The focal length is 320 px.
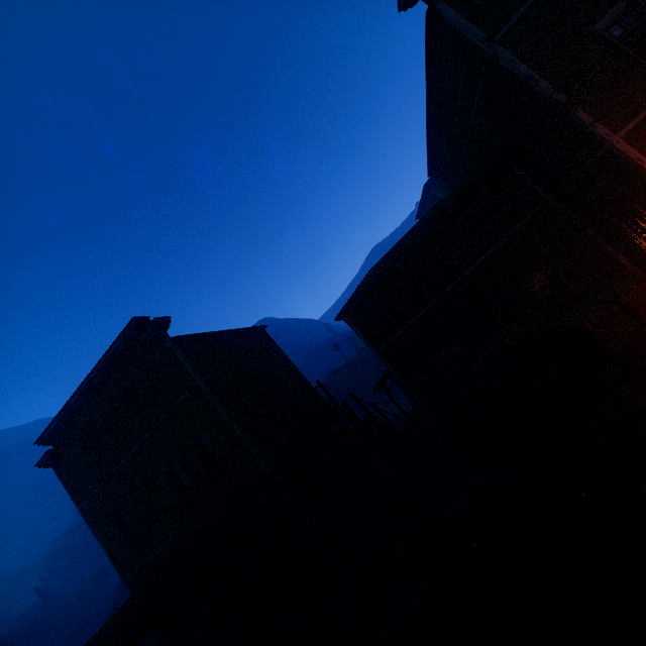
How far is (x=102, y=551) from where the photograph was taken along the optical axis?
190 feet

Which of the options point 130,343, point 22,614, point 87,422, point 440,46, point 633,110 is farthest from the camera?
point 22,614

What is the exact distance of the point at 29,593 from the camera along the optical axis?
61.0 meters

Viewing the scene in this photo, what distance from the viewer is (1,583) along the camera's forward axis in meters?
63.2

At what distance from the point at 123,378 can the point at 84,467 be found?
5.30m

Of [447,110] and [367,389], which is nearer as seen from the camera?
[447,110]

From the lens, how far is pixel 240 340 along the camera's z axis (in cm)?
1788

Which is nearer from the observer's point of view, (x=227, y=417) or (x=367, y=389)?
(x=227, y=417)

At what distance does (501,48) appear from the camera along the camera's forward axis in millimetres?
8484

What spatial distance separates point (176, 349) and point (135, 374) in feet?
8.43

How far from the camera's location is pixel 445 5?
29.0 ft

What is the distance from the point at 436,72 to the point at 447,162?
6.26 meters

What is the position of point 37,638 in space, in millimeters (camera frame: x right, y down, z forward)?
(-31974, 35370, 36219)

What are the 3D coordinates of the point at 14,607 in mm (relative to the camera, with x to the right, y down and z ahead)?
(-56953, 52479, 59656)

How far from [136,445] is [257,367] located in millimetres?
6357

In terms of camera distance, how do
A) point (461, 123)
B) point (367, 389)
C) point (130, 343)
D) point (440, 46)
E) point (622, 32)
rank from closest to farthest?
point (440, 46) → point (461, 123) → point (130, 343) → point (622, 32) → point (367, 389)

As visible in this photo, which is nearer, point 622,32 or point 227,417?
point 227,417

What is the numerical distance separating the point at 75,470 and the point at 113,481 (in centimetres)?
251

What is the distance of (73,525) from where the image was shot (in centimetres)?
6525

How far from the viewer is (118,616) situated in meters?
13.3

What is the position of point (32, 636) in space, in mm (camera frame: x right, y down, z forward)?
(-32849, 35477, 36562)

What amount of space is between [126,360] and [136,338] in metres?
1.52

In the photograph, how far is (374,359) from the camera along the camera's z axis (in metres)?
42.6
